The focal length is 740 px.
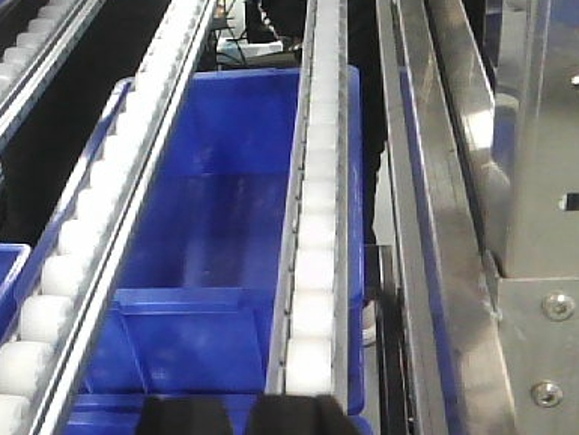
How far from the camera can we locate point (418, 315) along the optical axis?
1.260 feet

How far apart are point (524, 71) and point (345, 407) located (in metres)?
0.167

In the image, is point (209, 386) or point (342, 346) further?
point (209, 386)

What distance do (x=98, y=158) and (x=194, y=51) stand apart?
198mm

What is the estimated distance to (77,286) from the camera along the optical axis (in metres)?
0.426

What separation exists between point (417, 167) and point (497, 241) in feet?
0.449

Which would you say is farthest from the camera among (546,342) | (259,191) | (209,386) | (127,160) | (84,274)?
(259,191)

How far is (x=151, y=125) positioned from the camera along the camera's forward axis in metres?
0.577

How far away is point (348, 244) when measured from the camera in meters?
0.445

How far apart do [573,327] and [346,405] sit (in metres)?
0.108

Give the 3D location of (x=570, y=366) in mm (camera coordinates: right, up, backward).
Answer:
(130, -70, -356)

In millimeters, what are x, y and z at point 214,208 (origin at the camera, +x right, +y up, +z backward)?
(-109, 13, -1077)

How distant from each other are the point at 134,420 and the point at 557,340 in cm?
55.9

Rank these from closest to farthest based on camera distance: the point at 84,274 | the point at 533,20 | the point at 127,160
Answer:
the point at 533,20 < the point at 84,274 < the point at 127,160

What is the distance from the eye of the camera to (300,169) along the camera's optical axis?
49.3 centimetres

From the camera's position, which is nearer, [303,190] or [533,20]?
[533,20]

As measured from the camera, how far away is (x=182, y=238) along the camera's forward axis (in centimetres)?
102.8

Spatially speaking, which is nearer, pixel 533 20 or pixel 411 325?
pixel 533 20

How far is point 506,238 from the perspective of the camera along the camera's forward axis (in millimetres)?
331

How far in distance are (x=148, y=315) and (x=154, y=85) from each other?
0.818 feet

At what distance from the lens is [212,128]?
3.607 feet

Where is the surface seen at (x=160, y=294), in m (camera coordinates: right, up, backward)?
(-0.132, -0.079, -0.754)

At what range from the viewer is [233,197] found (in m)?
1.095
